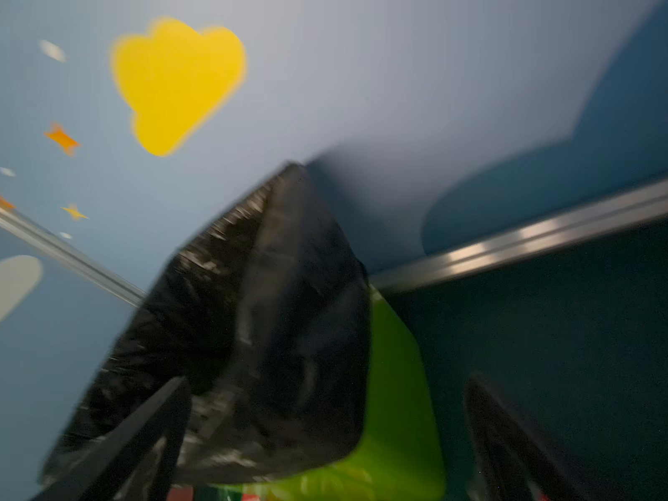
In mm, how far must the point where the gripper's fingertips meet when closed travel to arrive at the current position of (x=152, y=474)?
51

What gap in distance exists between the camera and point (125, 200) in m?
0.546

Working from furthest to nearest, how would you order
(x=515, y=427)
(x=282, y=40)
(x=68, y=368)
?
1. (x=68, y=368)
2. (x=282, y=40)
3. (x=515, y=427)

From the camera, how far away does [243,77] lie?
0.359 m

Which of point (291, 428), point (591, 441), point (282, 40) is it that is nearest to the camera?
point (291, 428)

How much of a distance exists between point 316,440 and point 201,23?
436mm

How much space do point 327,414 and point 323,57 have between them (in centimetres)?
36.0

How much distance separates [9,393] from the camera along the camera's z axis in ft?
1.915

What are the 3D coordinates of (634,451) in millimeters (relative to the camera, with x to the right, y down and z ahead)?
(311, 194, 328)

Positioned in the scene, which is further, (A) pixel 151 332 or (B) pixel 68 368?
(B) pixel 68 368

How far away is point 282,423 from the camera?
0.208 metres

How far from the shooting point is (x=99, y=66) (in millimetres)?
367

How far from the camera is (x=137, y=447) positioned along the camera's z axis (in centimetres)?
7.6

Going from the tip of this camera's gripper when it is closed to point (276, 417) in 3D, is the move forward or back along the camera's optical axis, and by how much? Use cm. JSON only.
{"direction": "forward", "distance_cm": 10.5}

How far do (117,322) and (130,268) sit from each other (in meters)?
0.161

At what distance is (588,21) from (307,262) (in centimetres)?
36.6

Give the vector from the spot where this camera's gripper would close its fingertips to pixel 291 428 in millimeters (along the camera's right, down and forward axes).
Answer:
(-25, 77, 116)

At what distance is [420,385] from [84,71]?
25.95 inches

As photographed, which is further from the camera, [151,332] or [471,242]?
[471,242]

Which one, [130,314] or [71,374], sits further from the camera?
[130,314]

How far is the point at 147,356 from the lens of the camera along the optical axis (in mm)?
369

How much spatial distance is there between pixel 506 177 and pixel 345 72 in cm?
27.3

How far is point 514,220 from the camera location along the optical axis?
0.473m

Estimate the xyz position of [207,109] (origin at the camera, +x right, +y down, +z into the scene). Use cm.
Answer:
(-18.8, -19.7, 39.6)

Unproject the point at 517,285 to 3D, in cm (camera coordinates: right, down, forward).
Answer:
(30.2, 5.2, 49.2)

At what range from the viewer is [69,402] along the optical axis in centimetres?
64.9

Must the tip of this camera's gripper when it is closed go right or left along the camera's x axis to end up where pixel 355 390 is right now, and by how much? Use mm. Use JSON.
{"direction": "right", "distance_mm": 25}
